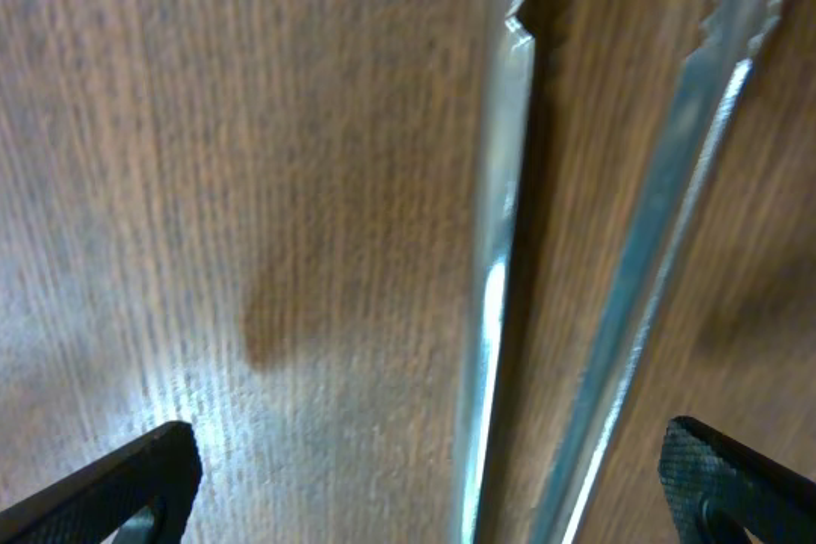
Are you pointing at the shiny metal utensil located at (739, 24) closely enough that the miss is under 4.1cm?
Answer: nope
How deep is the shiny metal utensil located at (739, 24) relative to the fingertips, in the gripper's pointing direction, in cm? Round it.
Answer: 2cm
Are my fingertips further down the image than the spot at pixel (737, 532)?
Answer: nope
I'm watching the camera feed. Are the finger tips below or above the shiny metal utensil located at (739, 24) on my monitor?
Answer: below
